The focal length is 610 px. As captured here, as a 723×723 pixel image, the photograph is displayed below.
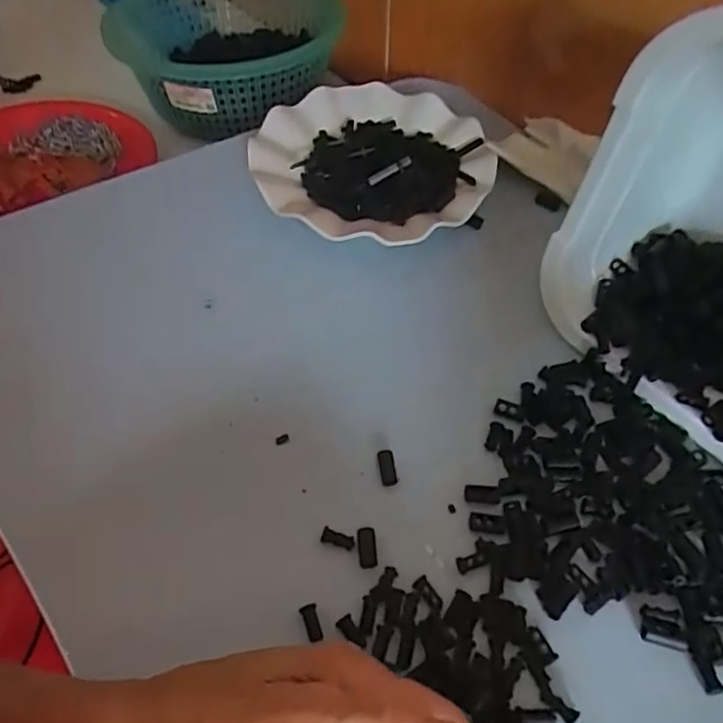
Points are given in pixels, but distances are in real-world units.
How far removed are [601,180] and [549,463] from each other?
0.16 metres

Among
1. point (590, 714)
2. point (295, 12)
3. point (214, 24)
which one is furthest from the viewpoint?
point (214, 24)

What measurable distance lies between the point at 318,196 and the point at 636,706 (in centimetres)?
36.3

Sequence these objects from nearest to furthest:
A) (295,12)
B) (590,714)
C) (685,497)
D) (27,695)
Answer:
(27,695) < (590,714) < (685,497) < (295,12)

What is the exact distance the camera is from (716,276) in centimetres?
37.0

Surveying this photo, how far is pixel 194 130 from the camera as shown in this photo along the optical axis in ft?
2.09

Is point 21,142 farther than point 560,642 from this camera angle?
Yes

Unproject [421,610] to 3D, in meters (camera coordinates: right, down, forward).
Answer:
(0.028, 0.116, 0.284)

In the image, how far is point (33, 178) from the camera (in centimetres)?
62.4

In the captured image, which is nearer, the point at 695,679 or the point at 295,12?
the point at 695,679

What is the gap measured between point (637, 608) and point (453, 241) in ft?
0.81

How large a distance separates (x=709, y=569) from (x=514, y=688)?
0.11 m

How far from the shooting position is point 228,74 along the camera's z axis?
0.54 meters

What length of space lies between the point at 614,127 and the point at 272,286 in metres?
0.26

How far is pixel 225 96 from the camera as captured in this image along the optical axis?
0.58m

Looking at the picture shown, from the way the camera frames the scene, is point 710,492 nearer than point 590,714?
No

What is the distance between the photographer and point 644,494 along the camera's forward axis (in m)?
0.32

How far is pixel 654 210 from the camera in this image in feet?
1.27

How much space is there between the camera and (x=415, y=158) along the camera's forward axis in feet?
1.46

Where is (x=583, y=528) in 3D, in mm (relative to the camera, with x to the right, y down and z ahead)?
(111, 84, 306)

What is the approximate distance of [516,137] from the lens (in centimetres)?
50.7

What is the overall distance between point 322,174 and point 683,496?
0.32 m

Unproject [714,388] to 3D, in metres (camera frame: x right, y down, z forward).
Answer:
(0.197, 0.015, 0.338)
